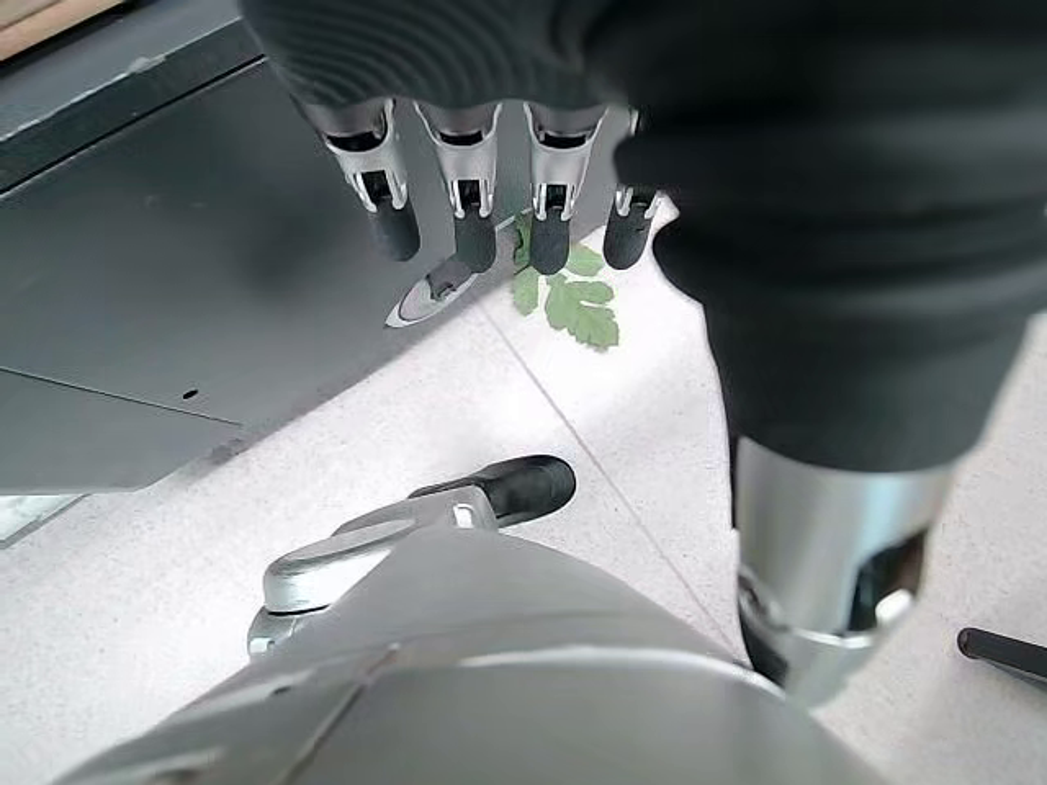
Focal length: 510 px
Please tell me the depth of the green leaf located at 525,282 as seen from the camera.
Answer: It's 640 mm away.
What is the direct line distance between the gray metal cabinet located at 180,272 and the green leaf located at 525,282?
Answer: Close to 440 mm.
